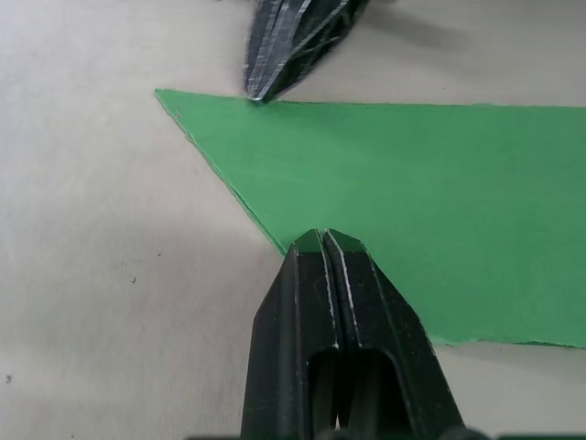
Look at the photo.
Find the distance between the point at column 516, row 211 and the camera. No need to be exact.

~111 mm.

Find the distance between the point at column 188, row 400 and the camera. No need to be exact.

~88 mm.

Find the distance between the green paper @ column 413, row 192 and the camera. No need to be exact.

~114 mm.

Find the distance between the point at column 202, row 102 and the camera. No need to be exact.

~129 mm.

Find the distance between the point at column 496, row 365 and the camera. No need to be exact.

~91 mm.

Find the distance between the point at column 505, row 225 and the camera. No need to be exact.

~108 mm.

Depth estimate for the point at column 269, row 232, please. No need to be exact.

~107 mm.

How far from the green paper @ column 413, row 192 is the point at column 202, row 102? No need to be exact.

~79 mm.

